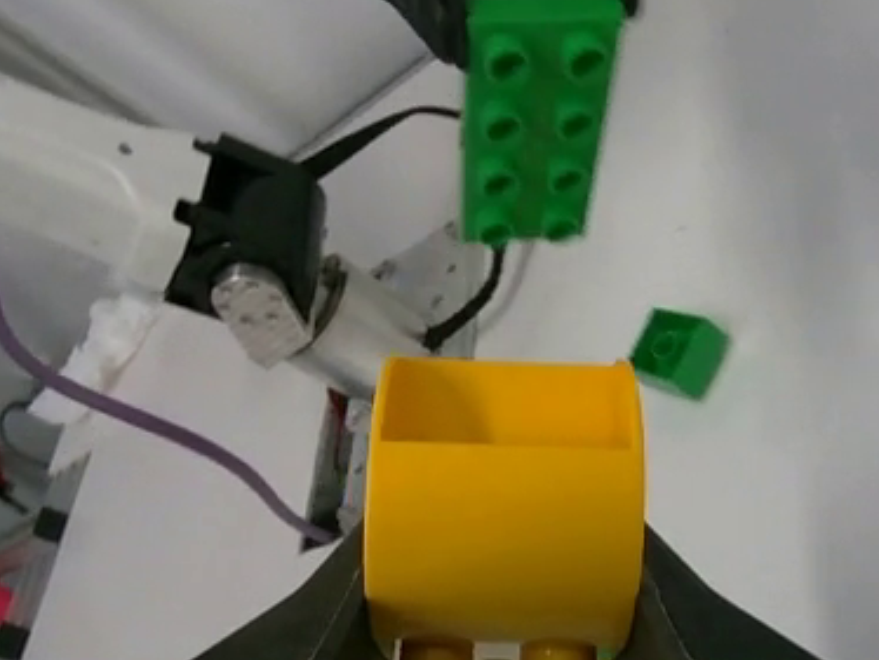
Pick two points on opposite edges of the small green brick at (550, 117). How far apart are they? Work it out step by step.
True span ~ 2.9 cm
Opposite edges: (466, 114), (605, 119)
Span in pixels = sqrt((605 - 466)**2 + (119 - 114)**2) = 139 px
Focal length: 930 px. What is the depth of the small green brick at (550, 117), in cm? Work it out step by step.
Distance from the camera = focal length * true span / span in pixels = 930 * 2.9 / 139 = 19.4 cm
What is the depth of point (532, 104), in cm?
18.7
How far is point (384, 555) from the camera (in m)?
0.100
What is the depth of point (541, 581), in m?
0.101
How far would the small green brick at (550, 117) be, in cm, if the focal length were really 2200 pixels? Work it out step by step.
Distance from the camera = focal length * true span / span in pixels = 2200 * 2.9 / 139 = 45.9 cm
